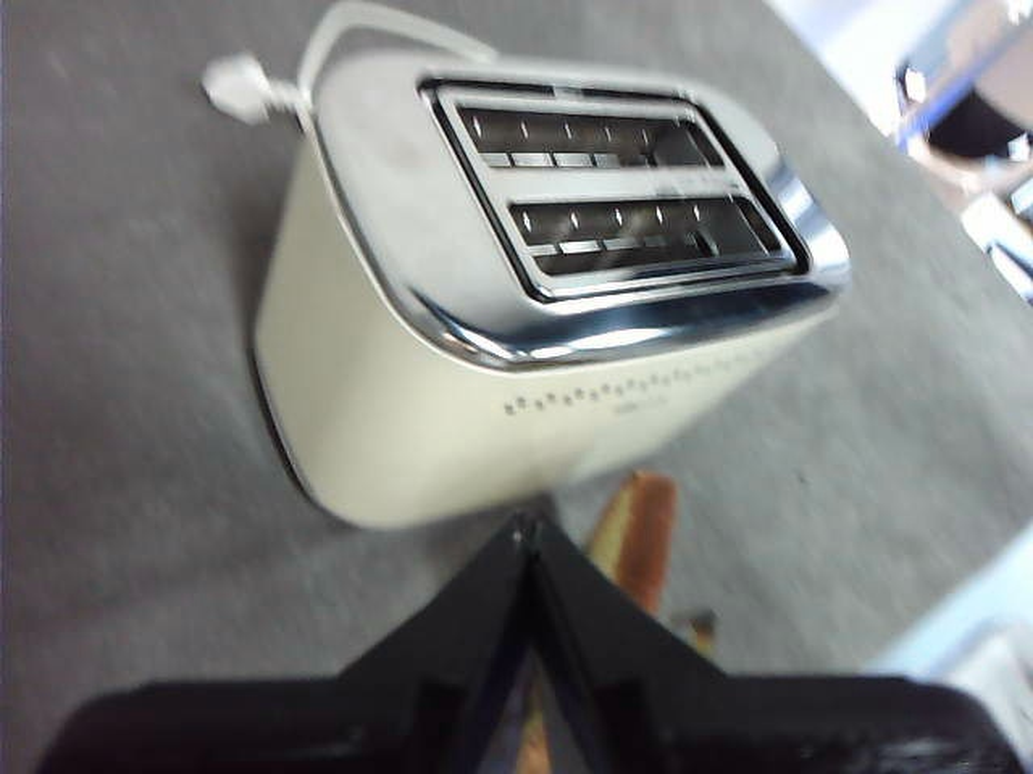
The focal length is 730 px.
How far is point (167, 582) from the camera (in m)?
0.326
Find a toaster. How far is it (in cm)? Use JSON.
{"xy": [422, 371], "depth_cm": 24.8}
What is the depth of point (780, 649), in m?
0.450
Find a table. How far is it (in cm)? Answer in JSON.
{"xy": [131, 486], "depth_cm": 34.0}
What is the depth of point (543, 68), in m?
0.336
